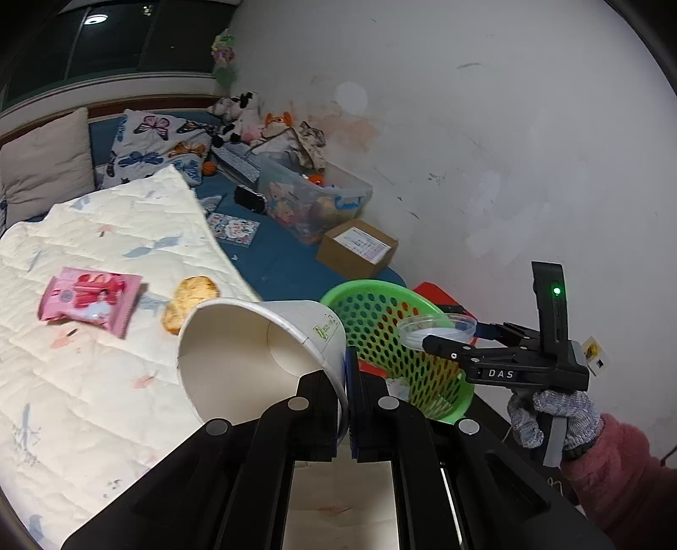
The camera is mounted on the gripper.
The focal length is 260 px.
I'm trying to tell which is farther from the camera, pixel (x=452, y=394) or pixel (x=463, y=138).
I'd go with pixel (x=463, y=138).
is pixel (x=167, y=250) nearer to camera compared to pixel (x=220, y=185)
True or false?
true
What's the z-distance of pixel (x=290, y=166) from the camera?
105.8 cm, roughly.
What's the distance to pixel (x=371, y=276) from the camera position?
It's about 87.9 cm away.
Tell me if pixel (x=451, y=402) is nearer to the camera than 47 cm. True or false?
true
